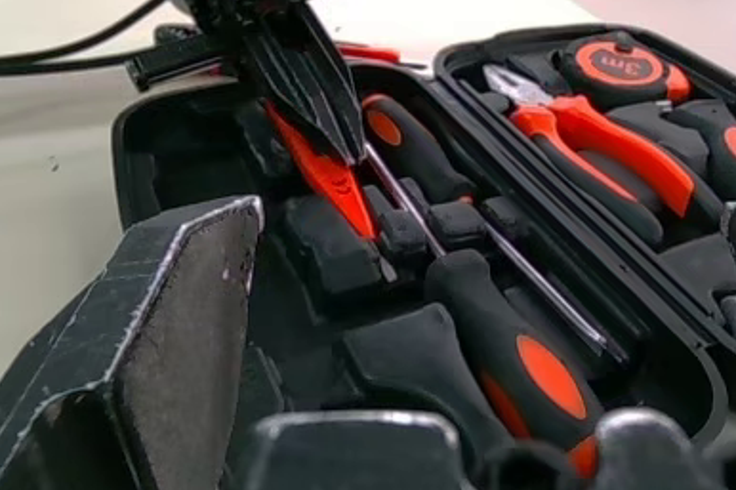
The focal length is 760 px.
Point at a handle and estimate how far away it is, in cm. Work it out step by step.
Position in the image: (540, 395)
Edges: (484, 392), (543, 343)
Span in the image = sqrt((543 - 484)^2 + (392 - 343)^2) = 77 px
Real span ≈ 2.2 cm
Depth = focal length * real span / span in the image = 760 * 2.2 / 77 = 21.7 cm
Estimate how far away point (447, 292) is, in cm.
24.7
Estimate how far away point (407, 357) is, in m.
0.22
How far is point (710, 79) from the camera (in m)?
0.39
